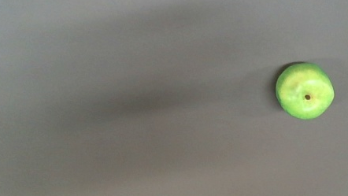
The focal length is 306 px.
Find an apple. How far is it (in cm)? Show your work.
Position in the image: (305, 90)
Edges: (284, 70), (324, 111)
Size in the image = √((324 - 284)² + (111 - 70)²) = 57 px
Physical size ≈ 8.3 cm
Distance from the camera = focal length · physical size / size in the image = 306 · 8.3 / 57 = 44.6 cm
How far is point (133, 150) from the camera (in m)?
0.538
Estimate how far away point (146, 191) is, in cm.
57.6
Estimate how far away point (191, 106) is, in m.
0.502
